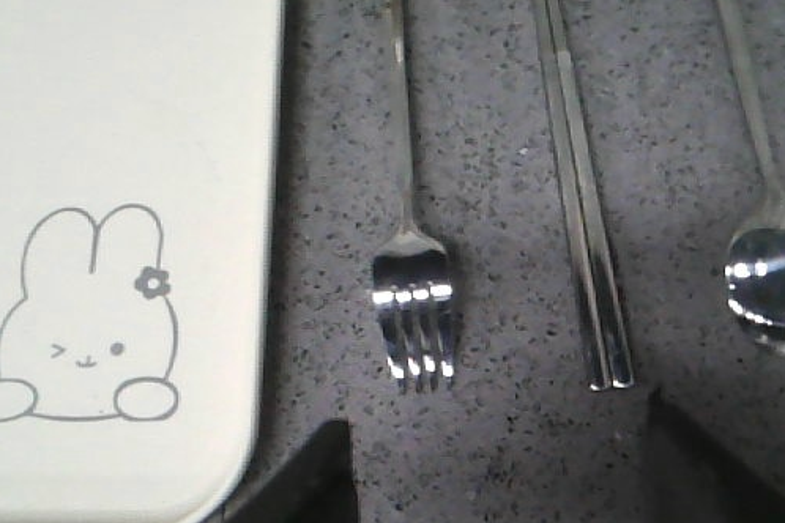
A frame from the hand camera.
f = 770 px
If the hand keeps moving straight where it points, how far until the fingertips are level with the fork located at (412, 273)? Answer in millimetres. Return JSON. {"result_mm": 123}
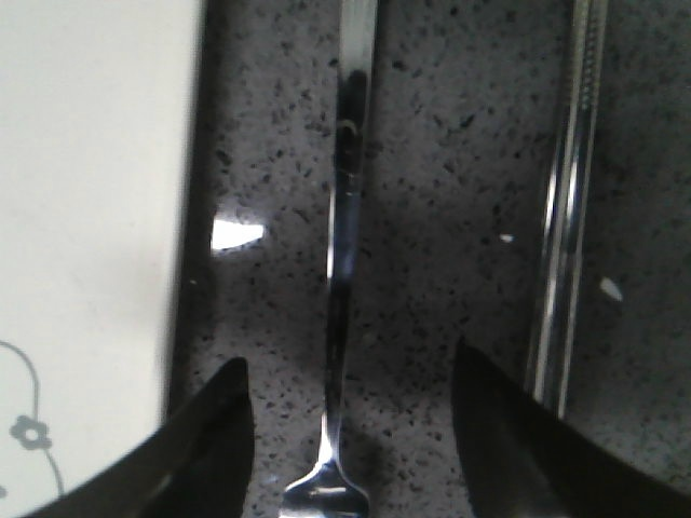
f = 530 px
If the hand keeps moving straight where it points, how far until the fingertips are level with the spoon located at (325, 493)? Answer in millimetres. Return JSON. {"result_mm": 17}
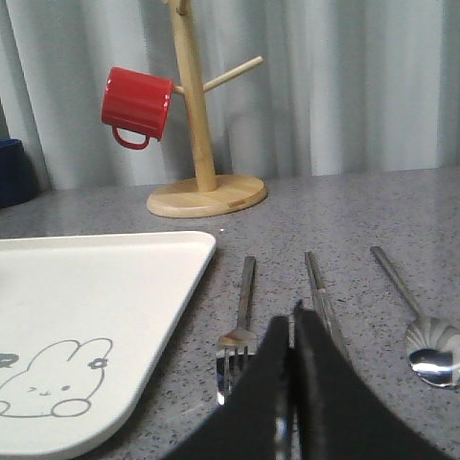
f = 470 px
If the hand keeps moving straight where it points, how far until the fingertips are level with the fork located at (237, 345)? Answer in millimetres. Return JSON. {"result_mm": 123}
